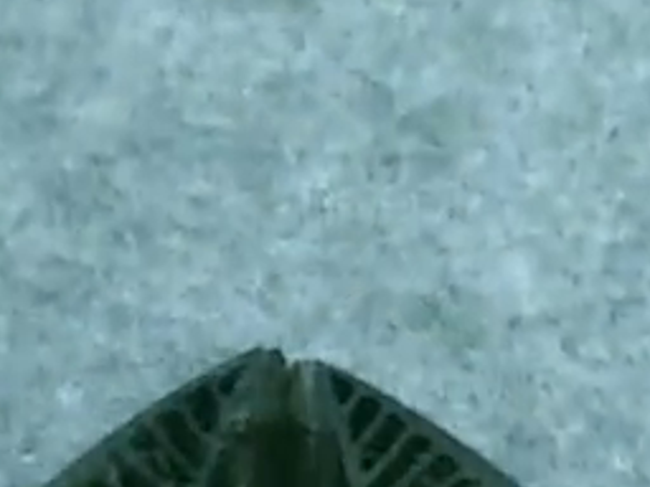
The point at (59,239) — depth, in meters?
0.132 meters

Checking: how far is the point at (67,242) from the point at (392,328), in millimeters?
38 millimeters

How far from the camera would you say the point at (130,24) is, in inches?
5.2 inches

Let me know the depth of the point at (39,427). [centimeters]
13.1 centimeters

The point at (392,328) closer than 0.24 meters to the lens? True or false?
True

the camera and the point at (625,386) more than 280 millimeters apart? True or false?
False

